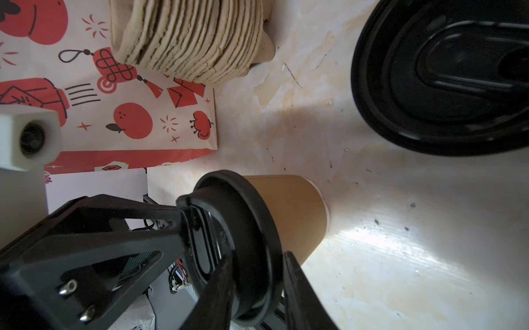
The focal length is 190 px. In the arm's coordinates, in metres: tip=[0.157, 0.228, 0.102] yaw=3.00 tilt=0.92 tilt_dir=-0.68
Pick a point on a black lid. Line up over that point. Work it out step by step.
Black lid: at (251, 217)
Where the gripper would land: (259, 264)
Offset right in the image: about -0.006 m
Offset up in the image: about 0.021 m
Image right, in the arm's axes = (cos(yaw), sin(yaw)) = (cos(3.00), sin(3.00)) = (-0.990, 0.141)
Image up, in the arm's axes = (-sin(yaw), cos(yaw)) = (-0.141, -0.990)
Move = offset right * image right + offset up * image up = -0.006 * (-0.990, 0.141) + 0.021 * (-0.141, -0.990) = (0.003, -0.022) m
Target = tip + move = (0.157, 0.228) + (0.003, -0.022) = (0.160, 0.206) m
Length of the move = sqrt(0.003^2 + (-0.022)^2) = 0.022 m
Already lined up (within 0.02 m)? 0.022 >= 0.02, so no
